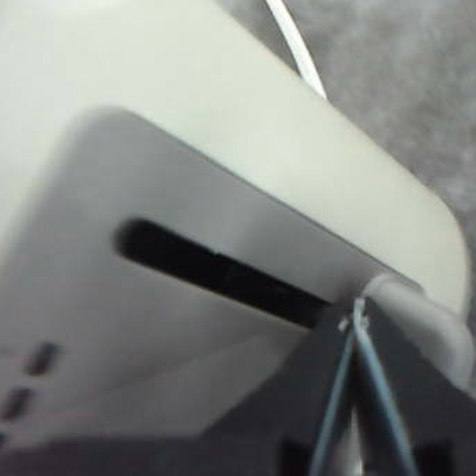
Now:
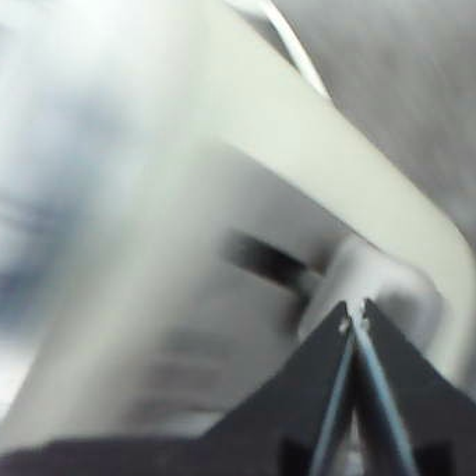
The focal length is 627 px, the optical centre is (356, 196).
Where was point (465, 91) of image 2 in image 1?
[469, 65]
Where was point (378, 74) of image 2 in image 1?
[376, 51]
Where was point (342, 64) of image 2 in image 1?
[338, 42]
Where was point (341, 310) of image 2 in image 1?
on the gripper
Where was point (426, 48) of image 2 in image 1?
[428, 21]
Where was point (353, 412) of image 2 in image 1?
on the gripper
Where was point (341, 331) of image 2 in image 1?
on the gripper
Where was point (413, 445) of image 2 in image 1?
on the gripper
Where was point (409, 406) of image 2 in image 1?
on the gripper
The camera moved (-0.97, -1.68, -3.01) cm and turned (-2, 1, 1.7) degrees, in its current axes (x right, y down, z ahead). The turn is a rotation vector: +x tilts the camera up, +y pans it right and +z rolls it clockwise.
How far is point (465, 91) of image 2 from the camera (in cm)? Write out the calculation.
Same point in image 1: (469, 65)
Lens distortion: small
Without the rotation = (469, 65) rotated by (2, -1, -1.7) degrees = (454, 39)
Shift in y = 39 - 91 = -52 px
Pixels from centre = 39 - 196 = -157 px
Depth = (focal length * move down - pixels from centre * move ahead) / shift = (627 * (-1.68) - (-157) * (-3.01)) / (-52) = (-1053.36 - 472.57) / (-52) = -1525.93 / (-52) = 29.3 cm
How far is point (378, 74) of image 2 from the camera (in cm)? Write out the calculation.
Same point in image 1: (376, 51)
Lens distortion: small
Without the rotation = (376, 51) rotated by (2, -1, -1.7) degrees = (361, 27)
Shift in y = 27 - 74 = -47 px
Pixels from centre = 27 - 196 = -169 px
Depth = (focal length * move down - pixels from centre * move ahead) / shift = (627 * (-1.68) - (-169) * (-3.01)) / (-47) = (-1053.36 - 508.69) / (-47) = -1562.05 / (-47) = 33.2 cm
